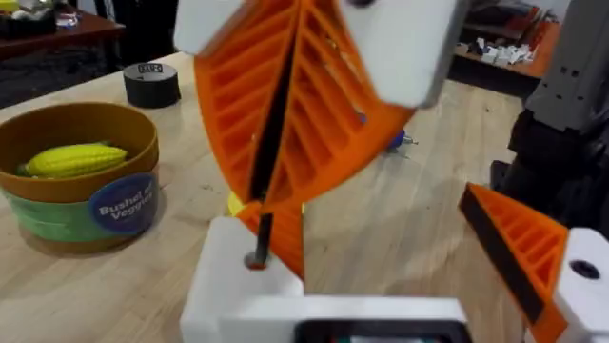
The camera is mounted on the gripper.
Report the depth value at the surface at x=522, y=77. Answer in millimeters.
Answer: 1584mm.
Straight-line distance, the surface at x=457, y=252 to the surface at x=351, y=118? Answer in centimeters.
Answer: 33.6cm.
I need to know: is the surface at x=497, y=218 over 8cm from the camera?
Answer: Yep.
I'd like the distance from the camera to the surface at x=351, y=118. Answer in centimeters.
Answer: 12.1cm.
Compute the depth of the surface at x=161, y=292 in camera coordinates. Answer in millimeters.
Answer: 310mm.
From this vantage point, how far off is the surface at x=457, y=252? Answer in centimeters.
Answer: 39.6cm.
